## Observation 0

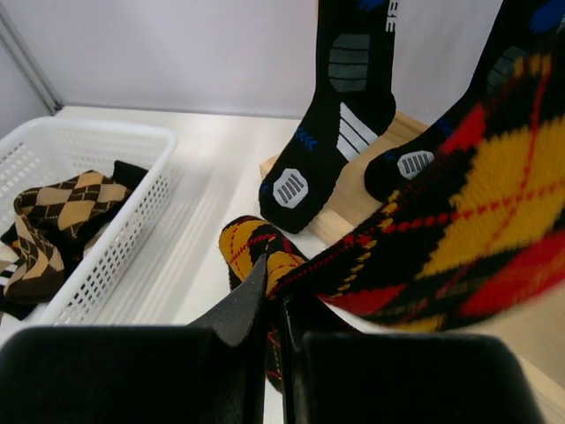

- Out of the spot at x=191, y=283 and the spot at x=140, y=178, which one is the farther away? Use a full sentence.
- Measured from the camera, the farther of the spot at x=191, y=283 and the spot at x=140, y=178 is the spot at x=140, y=178.
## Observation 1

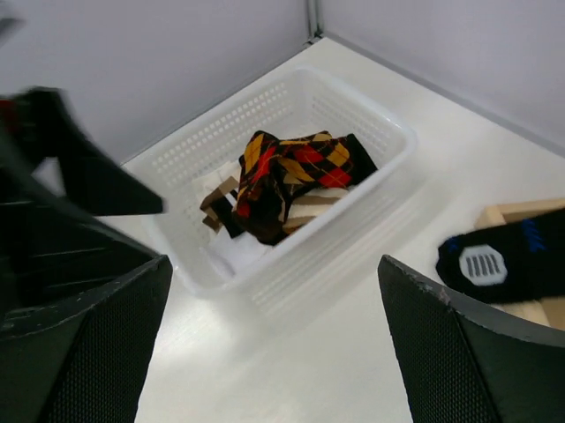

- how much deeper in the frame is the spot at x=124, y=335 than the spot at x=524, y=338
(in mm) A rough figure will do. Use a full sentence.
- The depth of the spot at x=124, y=335 exceeds that of the spot at x=524, y=338 by 38 millimetres.
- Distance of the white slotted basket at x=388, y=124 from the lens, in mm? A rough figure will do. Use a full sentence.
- As far as I can tell, the white slotted basket at x=388, y=124 is 468 millimetres from the camera.
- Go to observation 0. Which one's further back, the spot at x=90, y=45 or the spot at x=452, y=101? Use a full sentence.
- Out of the spot at x=90, y=45 and the spot at x=452, y=101, the one further from the camera is the spot at x=90, y=45.
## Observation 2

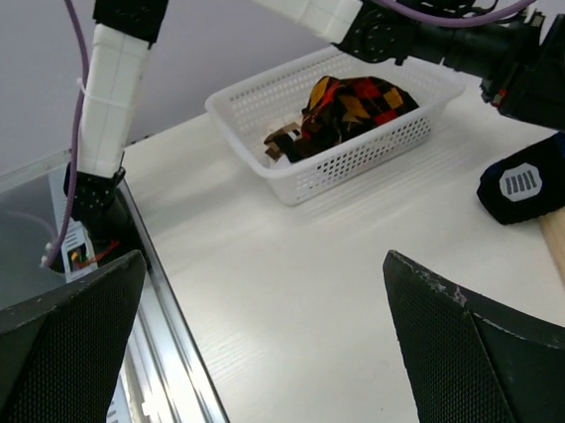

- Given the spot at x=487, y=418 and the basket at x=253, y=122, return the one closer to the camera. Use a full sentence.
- Looking at the spot at x=487, y=418 and the basket at x=253, y=122, the camera sits closer to the spot at x=487, y=418.
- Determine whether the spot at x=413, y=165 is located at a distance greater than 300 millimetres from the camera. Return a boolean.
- True
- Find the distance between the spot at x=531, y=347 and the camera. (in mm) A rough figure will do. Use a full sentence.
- From the viewpoint of this photo, the spot at x=531, y=347 is 69 millimetres away.
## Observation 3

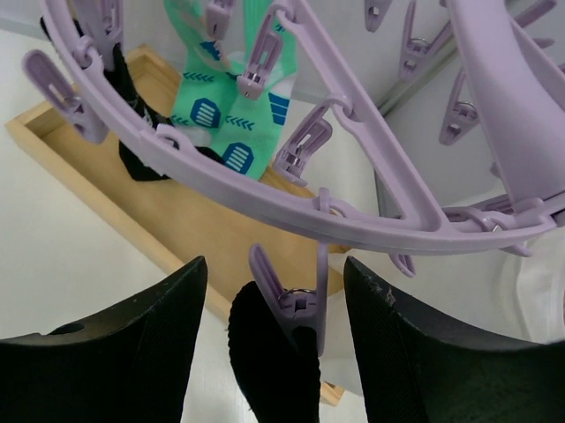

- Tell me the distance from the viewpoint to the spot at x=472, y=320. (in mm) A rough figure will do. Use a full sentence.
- The estimated depth of the spot at x=472, y=320 from the camera is 257 millimetres.
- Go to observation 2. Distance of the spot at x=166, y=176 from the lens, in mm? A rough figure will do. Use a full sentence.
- The spot at x=166, y=176 has a depth from the camera of 694 millimetres.
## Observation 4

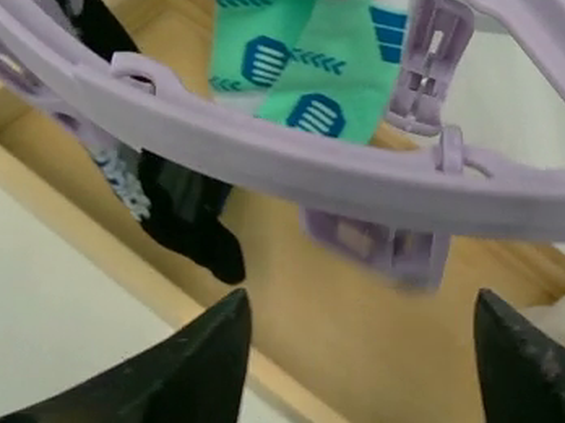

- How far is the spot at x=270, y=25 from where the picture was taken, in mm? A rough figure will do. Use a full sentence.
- Along the camera's viewing axis, the spot at x=270, y=25 is 540 millimetres out.
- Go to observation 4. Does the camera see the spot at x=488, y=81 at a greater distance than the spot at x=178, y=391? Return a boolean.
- True
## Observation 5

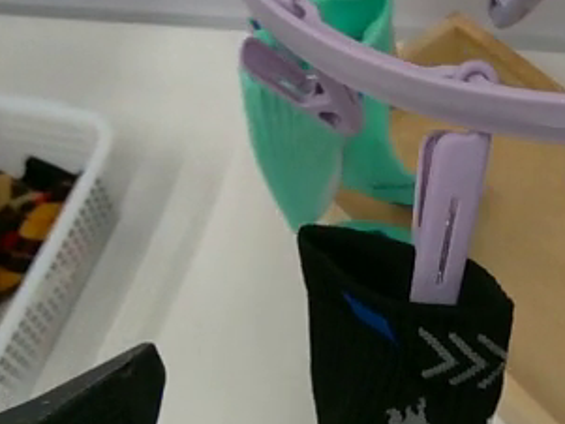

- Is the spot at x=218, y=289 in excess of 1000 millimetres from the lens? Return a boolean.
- False
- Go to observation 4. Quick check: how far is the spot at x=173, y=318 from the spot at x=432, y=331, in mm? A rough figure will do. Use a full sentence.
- distance from the spot at x=173, y=318 to the spot at x=432, y=331 is roughly 208 millimetres
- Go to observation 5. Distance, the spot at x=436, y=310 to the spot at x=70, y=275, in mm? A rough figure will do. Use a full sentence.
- The spot at x=436, y=310 and the spot at x=70, y=275 are 498 millimetres apart.
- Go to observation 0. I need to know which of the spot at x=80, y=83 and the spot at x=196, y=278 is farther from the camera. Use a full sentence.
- Checking the spot at x=80, y=83 against the spot at x=196, y=278, the farther from the camera turns out to be the spot at x=80, y=83.
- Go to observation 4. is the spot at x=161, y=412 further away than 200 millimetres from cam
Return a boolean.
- False
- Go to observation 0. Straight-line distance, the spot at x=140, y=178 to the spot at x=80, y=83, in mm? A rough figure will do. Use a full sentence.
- The distance from the spot at x=140, y=178 to the spot at x=80, y=83 is 408 millimetres.
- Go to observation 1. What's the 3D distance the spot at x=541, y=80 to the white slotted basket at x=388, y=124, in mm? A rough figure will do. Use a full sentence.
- In the real scene, the spot at x=541, y=80 and the white slotted basket at x=388, y=124 are separated by 253 millimetres, point to point.
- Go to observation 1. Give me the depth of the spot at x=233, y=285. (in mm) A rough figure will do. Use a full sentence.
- The range from the camera to the spot at x=233, y=285 is 374 millimetres.
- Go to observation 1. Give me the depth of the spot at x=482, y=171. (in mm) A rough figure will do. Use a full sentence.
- The camera depth at the spot at x=482, y=171 is 525 millimetres.
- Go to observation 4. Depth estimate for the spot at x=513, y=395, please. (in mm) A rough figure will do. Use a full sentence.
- From where the picture was taken, the spot at x=513, y=395 is about 105 millimetres away.
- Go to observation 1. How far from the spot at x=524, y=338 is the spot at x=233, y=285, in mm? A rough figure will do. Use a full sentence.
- A straight line from the spot at x=233, y=285 to the spot at x=524, y=338 would be 326 millimetres long.
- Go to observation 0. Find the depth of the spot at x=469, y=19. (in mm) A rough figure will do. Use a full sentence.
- The range from the camera to the spot at x=469, y=19 is 485 millimetres.
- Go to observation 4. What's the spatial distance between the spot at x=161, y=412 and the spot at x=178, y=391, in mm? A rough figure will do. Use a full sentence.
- The real-world distance between the spot at x=161, y=412 and the spot at x=178, y=391 is approximately 8 millimetres.
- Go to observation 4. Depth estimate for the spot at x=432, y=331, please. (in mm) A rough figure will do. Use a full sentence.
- From the lens, the spot at x=432, y=331 is about 519 millimetres away.
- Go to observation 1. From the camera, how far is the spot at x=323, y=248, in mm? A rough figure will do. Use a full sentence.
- The image puts the spot at x=323, y=248 at a depth of 494 millimetres.
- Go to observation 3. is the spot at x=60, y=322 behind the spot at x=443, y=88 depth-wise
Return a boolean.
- False
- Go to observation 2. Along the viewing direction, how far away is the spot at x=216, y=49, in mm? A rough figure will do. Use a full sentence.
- From where the picture was taken, the spot at x=216, y=49 is about 835 millimetres away.
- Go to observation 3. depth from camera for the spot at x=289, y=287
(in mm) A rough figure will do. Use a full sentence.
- The image puts the spot at x=289, y=287 at a depth of 546 millimetres.
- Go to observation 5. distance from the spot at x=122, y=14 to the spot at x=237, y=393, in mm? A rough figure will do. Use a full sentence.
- Measured in 3D, the distance from the spot at x=122, y=14 to the spot at x=237, y=393 is 498 millimetres.
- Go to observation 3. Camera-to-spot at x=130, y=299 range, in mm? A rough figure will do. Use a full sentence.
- The distance from the camera to the spot at x=130, y=299 comes out to 97 millimetres.
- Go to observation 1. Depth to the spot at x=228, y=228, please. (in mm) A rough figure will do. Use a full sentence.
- As far as I can tell, the spot at x=228, y=228 is 498 millimetres from the camera.
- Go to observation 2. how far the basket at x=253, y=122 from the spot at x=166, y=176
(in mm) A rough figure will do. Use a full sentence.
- The straight-line distance between the basket at x=253, y=122 and the spot at x=166, y=176 is 187 millimetres.
